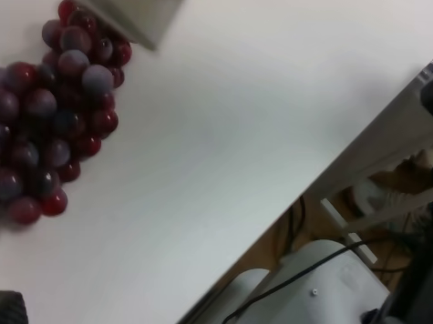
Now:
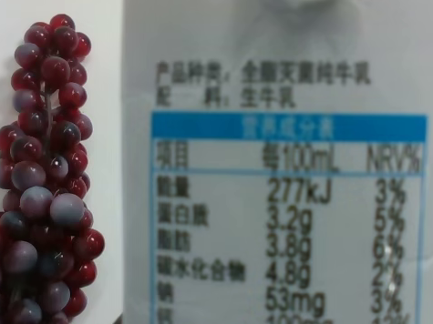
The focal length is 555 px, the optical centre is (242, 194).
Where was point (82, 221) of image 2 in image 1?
[106, 97]
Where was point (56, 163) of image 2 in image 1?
[104, 44]
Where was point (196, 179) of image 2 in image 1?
out of view
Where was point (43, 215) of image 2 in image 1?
[75, 75]
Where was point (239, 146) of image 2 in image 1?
out of view
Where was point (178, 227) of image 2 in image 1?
out of view
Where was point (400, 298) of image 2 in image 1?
out of view
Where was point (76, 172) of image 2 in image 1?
[116, 61]
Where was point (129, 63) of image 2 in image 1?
out of view
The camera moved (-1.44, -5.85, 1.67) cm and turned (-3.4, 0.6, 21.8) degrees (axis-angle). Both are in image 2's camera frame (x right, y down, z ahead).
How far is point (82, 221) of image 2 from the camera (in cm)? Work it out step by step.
Same point in image 1: (106, 97)
Lens distortion: small
Without the rotation = (106, 97) rotated by (3.4, -0.6, -21.8) degrees = (66, 123)
Parallax in y = 123 - 221 = -98 px
Pixels from centre = 123 - 194 = -71 px
Depth = (focal length × move down - pixels from centre × move ahead) / parallax = (555 × (-5.85) - (-71) × 1.67) / (-98) = (-3246.75 - (-118.57)) / (-98) = -3128.18 / (-98) = 31.9 cm
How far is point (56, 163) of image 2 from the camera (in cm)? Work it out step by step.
Same point in image 1: (104, 44)
Lens distortion: small
Without the rotation = (104, 44) rotated by (3.4, -0.6, -21.8) degrees = (43, 73)
Parallax in y = 73 - 163 = -90 px
Pixels from centre = 73 - 194 = -121 px
Depth = (focal length × move down - pixels from centre × move ahead) / parallax = (555 × (-5.85) - (-121) × 1.67) / (-90) = (-3246.75 - (-202.07)) / (-90) = -3044.68 / (-90) = 33.8 cm
